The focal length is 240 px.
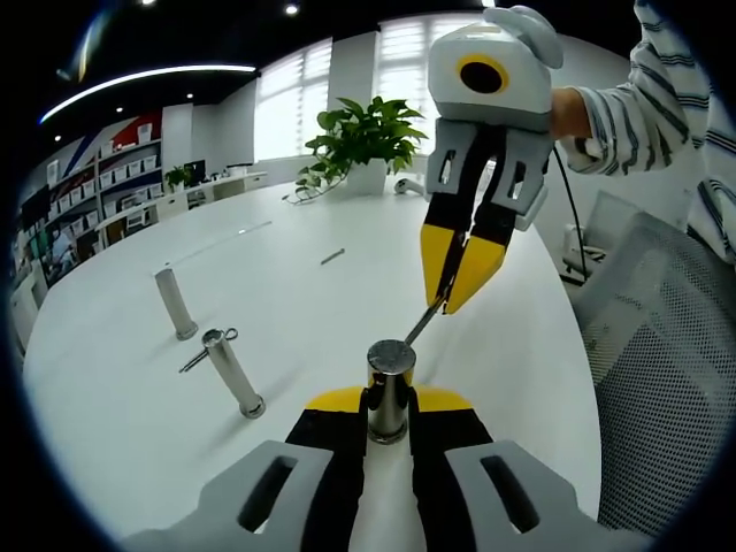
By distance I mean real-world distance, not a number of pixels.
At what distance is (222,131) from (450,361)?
5.755 metres

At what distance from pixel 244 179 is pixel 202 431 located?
3309mm

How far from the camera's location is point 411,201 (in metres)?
0.724

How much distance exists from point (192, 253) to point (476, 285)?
0.459 m

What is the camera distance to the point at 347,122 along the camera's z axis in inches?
26.77

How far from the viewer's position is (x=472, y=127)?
0.130 metres

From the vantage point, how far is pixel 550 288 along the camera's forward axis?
0.915 feet

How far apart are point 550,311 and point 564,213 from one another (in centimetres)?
222.8

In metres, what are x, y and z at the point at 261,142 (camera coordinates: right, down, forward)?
(-2.041, -2.319, 3.218)

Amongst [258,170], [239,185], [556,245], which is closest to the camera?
[556,245]

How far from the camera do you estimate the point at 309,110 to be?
8.611 feet

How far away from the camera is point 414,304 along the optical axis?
0.241 m

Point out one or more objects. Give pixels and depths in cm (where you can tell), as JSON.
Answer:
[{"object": "potted plant", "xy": [362, 138], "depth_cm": 67.9}, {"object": "mesh chair", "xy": [656, 346]}, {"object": "spare cotter pin", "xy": [331, 257], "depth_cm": 33.0}]

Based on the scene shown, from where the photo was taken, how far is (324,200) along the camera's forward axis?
696 mm

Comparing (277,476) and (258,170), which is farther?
(258,170)

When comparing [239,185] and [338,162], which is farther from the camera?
[239,185]

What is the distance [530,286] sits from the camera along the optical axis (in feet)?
0.921

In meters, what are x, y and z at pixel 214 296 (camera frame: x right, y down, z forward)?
(-0.196, 0.018, 0.233)
